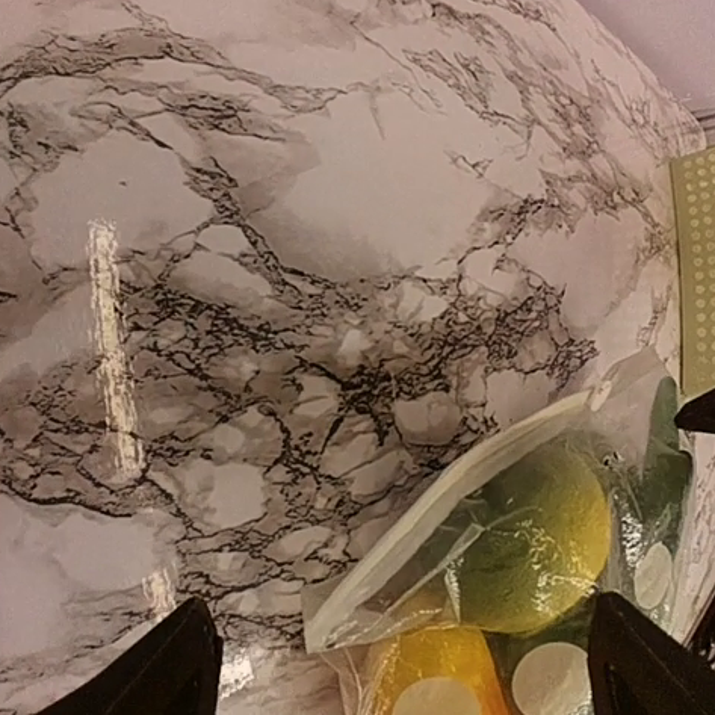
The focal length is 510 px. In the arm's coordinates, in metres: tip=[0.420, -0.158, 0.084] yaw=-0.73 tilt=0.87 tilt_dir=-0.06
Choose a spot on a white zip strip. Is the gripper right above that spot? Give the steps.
White zip strip: at (424, 513)
Spot straight below the gripper: (236, 542)
Offset right in the image: about 0.037 m
Offset up in the image: about 0.012 m
Image right, in the arm's axes = (cos(yaw), sin(yaw)) = (cos(-0.73), sin(-0.73)) = (0.745, -0.667)
Image up, in the arm's axes = (-sin(yaw), cos(yaw)) = (0.667, 0.745)
Move = offset right * image right + offset up * image up = 0.037 * (0.745, -0.667) + 0.012 * (0.667, 0.745) = (0.036, -0.016) m
Target = tip + move = (0.420, -0.158) + (0.036, -0.016) = (0.456, -0.174) m
Length of the move = sqrt(0.036^2 + (-0.016)^2) = 0.039 m
Lined up (within 0.02 m)? 0.039 >= 0.02, so no
